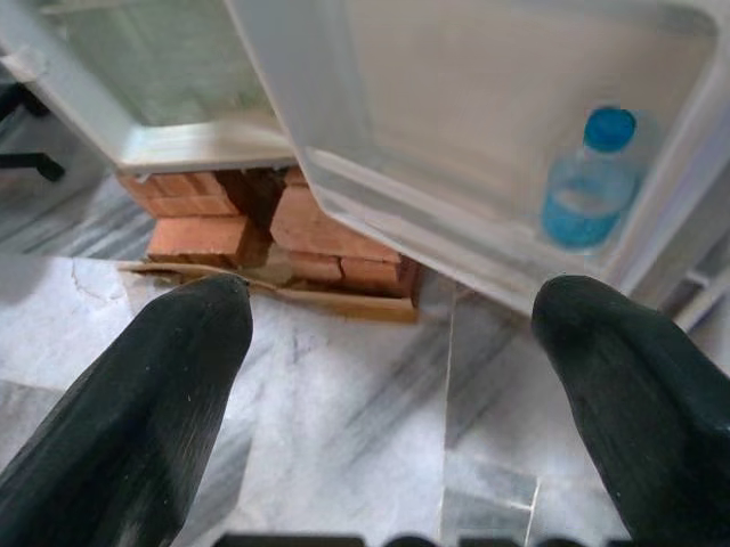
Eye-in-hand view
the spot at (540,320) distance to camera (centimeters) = 10.0
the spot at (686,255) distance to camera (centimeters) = 37.5
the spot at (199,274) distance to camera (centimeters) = 92.6
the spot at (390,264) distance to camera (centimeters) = 74.5
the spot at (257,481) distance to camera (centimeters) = 75.5
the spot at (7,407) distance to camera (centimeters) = 91.4
